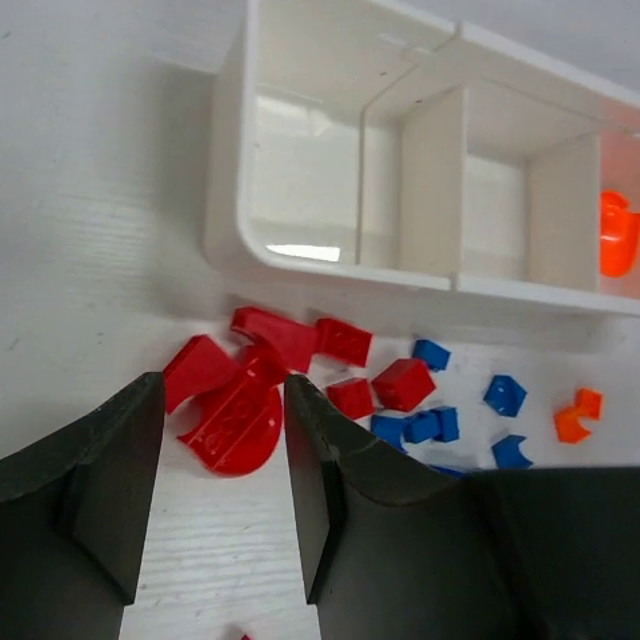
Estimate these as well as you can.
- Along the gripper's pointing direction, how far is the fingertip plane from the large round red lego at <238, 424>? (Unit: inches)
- around 0.5 in
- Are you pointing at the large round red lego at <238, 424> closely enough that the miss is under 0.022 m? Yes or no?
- no
